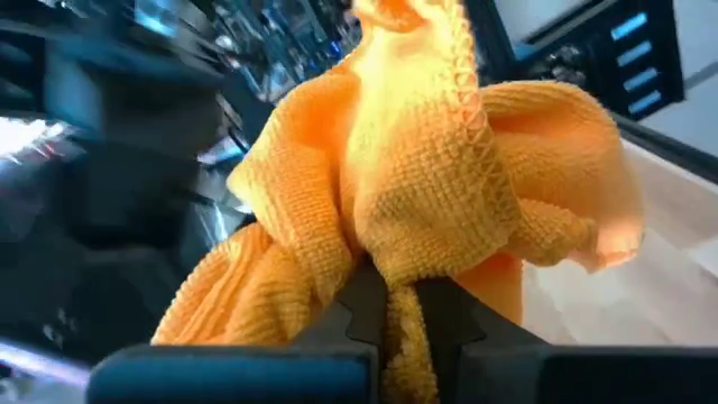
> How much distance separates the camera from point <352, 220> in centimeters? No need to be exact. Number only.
9
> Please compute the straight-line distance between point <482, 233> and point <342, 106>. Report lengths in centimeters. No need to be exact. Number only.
5
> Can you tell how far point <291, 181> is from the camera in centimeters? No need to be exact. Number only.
10
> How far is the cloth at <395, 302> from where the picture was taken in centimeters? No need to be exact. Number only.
8
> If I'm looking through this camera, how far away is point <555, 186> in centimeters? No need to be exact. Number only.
9
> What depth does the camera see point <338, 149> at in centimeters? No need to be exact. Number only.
10
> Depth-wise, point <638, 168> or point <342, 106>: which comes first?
point <342, 106>
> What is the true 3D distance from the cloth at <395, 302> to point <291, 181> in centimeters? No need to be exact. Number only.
4
